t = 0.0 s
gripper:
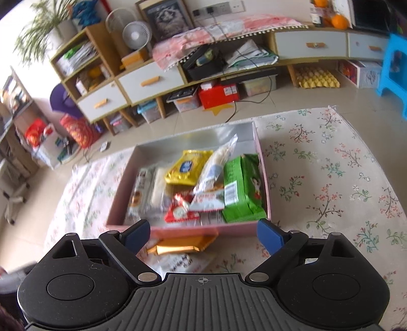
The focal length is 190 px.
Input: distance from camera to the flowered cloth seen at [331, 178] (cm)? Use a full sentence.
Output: The flowered cloth seen at [331, 178] lies at roughly 25.6 centimeters from the camera.
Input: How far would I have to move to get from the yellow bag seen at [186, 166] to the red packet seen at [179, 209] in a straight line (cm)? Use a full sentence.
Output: The real-world distance between the yellow bag seen at [186, 166] and the red packet seen at [179, 209] is approximately 8.3 centimeters.
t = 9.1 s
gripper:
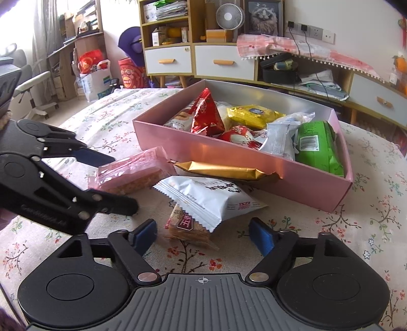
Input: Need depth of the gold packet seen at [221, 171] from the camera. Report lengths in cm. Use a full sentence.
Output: The z-distance from the camera to the gold packet seen at [221, 171] is 16.2 centimeters.
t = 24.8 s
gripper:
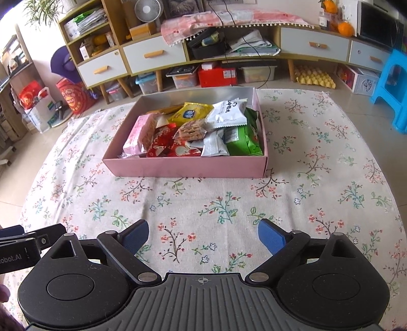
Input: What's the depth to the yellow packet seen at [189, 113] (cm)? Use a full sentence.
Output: The yellow packet seen at [189, 113] is at a depth of 33.8 centimeters.
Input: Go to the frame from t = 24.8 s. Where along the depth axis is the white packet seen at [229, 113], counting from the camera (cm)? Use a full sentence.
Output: From where the picture was taken, the white packet seen at [229, 113] is about 27.0 centimeters away.
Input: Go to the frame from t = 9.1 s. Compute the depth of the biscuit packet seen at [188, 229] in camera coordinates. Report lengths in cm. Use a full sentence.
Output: The distance between the camera and the biscuit packet seen at [188, 229] comes out to 14.0 centimeters.
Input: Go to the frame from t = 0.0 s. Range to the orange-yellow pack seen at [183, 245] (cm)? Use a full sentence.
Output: The depth at the orange-yellow pack seen at [183, 245] is 22.6 centimeters.
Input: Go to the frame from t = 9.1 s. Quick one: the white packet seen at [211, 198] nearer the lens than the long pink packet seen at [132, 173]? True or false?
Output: True
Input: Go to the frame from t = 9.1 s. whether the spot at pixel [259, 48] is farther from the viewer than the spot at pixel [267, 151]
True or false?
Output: True
